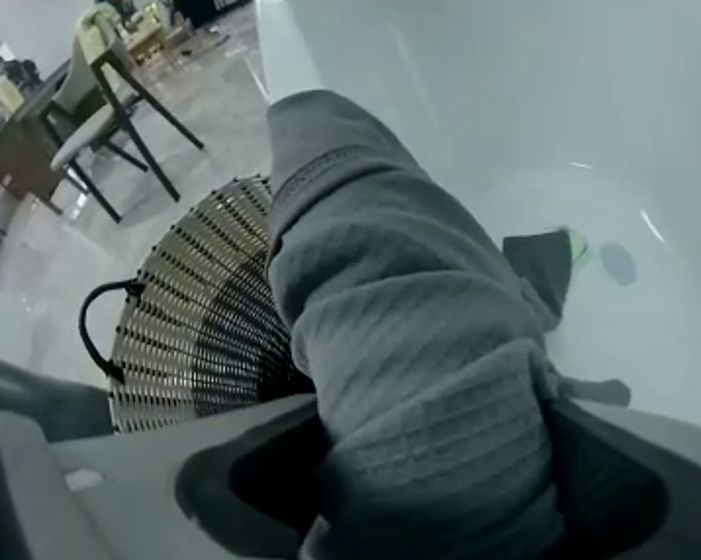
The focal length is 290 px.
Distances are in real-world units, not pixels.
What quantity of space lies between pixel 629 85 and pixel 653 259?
353mm

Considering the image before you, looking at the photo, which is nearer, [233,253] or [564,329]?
[564,329]

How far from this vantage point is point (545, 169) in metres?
0.530

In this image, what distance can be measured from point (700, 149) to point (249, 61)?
8.551ft

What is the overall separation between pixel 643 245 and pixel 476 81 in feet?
1.582

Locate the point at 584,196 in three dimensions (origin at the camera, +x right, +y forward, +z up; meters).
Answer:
(0.485, 0.478, 0.174)

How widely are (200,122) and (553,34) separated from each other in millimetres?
1875

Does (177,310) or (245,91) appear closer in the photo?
(177,310)

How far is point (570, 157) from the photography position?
495 mm

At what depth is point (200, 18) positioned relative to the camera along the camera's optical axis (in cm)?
333.3

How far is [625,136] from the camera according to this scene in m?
0.376

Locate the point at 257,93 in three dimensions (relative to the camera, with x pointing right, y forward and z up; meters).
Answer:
(-0.593, 1.575, 1.064)

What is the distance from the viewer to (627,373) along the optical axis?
1.165 feet

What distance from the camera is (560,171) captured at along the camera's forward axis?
51.3 centimetres

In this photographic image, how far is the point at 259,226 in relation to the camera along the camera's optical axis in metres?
0.524

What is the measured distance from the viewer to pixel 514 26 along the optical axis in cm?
39.7

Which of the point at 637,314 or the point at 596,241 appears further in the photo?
the point at 596,241
